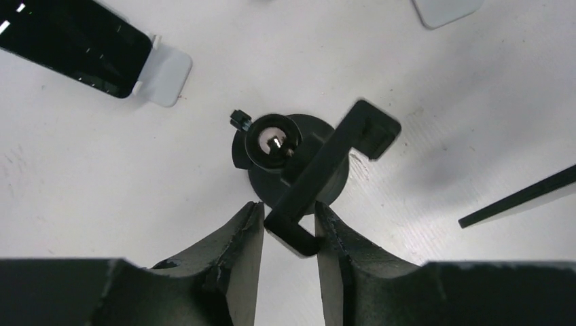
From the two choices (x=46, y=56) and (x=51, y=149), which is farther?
(x=51, y=149)

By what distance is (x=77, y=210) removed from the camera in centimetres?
35.4

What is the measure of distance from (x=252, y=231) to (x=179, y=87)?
292mm

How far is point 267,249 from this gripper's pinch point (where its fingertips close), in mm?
204

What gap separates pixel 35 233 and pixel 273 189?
302mm

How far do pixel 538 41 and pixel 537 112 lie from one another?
0.076 metres

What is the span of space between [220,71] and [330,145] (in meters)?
0.238

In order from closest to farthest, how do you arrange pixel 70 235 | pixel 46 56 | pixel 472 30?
pixel 46 56, pixel 472 30, pixel 70 235

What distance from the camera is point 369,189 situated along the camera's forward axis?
32.8cm

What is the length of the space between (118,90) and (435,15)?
0.342 meters

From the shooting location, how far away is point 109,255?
35.1 centimetres

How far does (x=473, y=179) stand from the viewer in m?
0.320

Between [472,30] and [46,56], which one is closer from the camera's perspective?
[46,56]

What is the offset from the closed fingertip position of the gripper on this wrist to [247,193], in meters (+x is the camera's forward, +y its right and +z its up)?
(0.189, -0.049, -0.012)

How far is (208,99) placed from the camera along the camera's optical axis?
34.2 centimetres

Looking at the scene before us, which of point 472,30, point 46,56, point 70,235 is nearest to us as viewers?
point 46,56

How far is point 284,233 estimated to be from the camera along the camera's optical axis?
13.7 cm

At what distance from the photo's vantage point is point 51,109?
356 mm

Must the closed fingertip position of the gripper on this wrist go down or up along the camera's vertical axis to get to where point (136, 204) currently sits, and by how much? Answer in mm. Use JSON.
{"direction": "down", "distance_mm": 26}

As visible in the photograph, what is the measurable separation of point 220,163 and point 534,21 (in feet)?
1.242

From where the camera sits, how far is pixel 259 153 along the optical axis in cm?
16.0

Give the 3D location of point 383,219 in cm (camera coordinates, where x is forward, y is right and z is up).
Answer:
(32.7, 10.2, -5.9)

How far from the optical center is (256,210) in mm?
121

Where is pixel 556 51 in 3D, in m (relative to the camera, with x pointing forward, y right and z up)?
(0.314, 0.285, 0.124)

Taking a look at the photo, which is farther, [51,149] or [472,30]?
[51,149]

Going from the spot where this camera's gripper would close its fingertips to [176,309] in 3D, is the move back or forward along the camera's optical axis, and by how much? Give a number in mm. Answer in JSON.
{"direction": "back", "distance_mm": 106}

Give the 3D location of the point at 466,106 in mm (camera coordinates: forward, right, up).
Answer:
(321, 191, 65)
